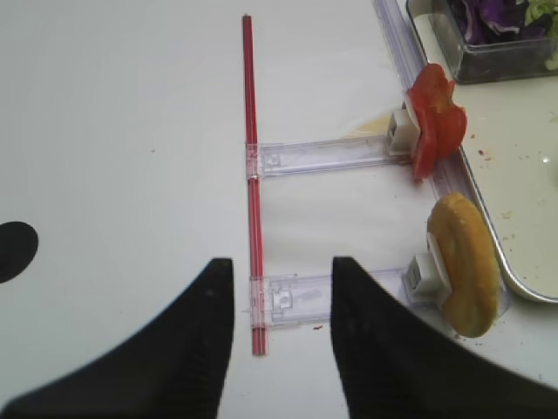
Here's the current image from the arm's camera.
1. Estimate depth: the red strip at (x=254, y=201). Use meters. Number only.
0.351
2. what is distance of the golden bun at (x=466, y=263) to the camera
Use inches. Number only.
9.2
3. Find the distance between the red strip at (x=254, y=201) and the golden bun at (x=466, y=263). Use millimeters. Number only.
173
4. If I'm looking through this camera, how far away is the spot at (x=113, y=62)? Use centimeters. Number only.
44.3
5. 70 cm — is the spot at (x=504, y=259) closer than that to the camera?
yep
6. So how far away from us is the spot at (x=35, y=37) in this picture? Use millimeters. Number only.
467
